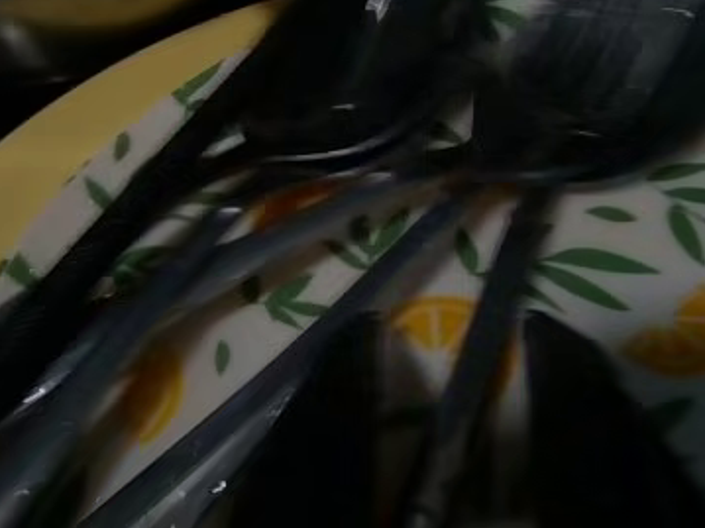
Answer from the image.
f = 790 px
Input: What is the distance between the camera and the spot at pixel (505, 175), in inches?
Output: approx. 5.2 inches
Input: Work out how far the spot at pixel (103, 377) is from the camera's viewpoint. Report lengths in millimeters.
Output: approx. 117 millimeters
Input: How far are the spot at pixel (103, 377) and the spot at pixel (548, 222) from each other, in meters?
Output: approx. 0.075 meters
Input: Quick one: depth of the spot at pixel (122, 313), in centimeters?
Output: approx. 12.3 centimeters
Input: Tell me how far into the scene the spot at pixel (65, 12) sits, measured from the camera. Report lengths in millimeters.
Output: approx. 174 millimeters
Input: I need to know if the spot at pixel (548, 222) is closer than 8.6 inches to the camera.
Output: yep
